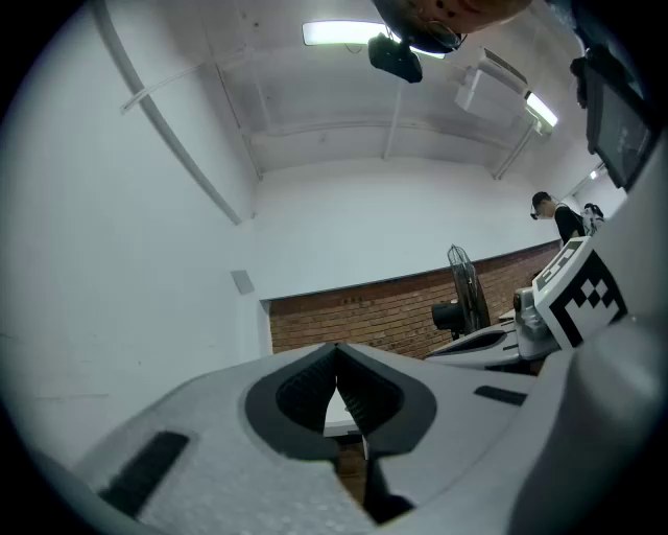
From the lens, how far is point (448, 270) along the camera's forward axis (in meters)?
1.48

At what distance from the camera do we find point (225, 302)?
102.1 cm

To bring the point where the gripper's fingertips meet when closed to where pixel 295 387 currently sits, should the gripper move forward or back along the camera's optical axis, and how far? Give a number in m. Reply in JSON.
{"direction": "back", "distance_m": 0.045}

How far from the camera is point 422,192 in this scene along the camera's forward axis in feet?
5.53

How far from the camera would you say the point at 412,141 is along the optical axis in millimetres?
1746

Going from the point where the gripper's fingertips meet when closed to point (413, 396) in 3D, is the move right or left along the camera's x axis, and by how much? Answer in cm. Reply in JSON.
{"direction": "right", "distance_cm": 2.3}

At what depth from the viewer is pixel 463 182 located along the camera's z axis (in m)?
1.81

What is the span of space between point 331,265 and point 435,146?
244.9 cm

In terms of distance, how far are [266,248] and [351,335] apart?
1.12 meters

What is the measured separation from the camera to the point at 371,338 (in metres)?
1.28

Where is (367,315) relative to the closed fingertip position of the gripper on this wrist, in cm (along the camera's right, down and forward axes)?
(28.9, 38.0, 124.8)

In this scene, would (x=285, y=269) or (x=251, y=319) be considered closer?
(x=251, y=319)

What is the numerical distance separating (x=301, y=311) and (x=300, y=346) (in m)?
0.31

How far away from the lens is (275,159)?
1.73 m

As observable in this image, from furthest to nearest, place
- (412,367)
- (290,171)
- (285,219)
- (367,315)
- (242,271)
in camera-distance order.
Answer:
(290,171)
(285,219)
(367,315)
(242,271)
(412,367)

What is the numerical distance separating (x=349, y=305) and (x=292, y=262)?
0.64 meters

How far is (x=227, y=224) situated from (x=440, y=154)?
10.131 ft

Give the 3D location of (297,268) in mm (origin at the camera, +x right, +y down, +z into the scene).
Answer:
(-324, 12, 1365)

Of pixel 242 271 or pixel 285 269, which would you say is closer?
pixel 242 271

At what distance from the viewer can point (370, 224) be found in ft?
4.97

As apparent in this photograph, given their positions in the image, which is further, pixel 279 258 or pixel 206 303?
pixel 279 258

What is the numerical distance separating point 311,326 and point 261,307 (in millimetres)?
475

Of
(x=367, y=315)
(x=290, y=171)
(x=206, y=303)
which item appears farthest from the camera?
(x=290, y=171)

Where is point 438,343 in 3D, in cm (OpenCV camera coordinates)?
(97.1, 71.5, 122.7)

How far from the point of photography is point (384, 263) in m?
1.37

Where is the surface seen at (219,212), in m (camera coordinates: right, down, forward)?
(-0.942, -0.444, 1.085)

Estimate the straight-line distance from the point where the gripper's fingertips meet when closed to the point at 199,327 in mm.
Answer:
1045
